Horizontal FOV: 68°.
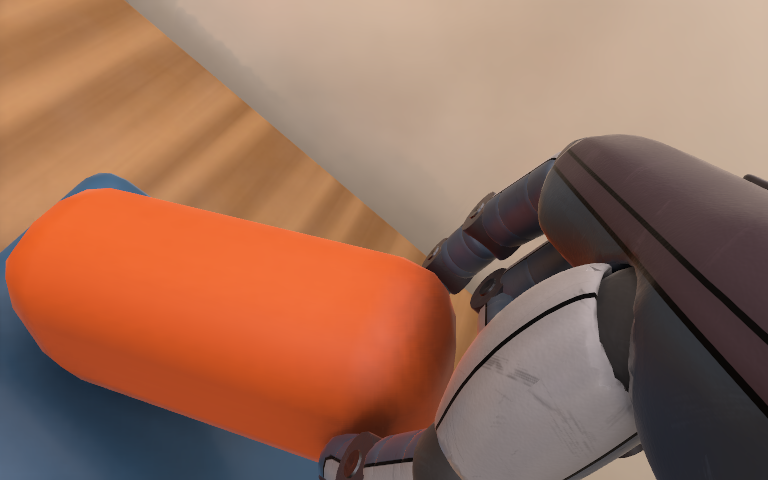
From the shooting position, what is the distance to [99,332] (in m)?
0.147

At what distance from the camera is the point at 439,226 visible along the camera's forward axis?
0.538 metres

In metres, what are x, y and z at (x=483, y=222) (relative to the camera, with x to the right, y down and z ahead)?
(0.025, -0.004, 0.145)

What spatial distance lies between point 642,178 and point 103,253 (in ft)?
0.421

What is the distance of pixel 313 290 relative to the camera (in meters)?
0.136

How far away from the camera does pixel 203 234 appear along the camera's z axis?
0.151 m

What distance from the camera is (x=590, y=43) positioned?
39.7 cm

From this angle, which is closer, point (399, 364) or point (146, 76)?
point (399, 364)

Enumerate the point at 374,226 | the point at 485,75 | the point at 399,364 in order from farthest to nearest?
1. the point at 374,226
2. the point at 485,75
3. the point at 399,364

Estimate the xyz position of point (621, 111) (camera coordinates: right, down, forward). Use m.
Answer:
(0.174, -0.094, 0.419)

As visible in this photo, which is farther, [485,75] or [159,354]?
[485,75]

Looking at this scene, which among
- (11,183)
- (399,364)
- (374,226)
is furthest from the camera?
(374,226)

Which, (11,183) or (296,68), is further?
(296,68)

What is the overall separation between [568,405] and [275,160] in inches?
15.16

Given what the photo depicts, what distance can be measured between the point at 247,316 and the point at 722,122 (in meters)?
0.393

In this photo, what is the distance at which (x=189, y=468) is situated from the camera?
20.3cm

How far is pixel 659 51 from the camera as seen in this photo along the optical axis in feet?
1.268

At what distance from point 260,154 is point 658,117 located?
0.292 m

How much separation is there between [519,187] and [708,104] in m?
0.341

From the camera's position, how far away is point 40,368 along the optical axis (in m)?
0.190

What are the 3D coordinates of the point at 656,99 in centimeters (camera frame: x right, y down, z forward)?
(19.3, -10.0, 40.7)

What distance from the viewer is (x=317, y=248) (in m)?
0.149

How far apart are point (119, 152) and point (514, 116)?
284 millimetres
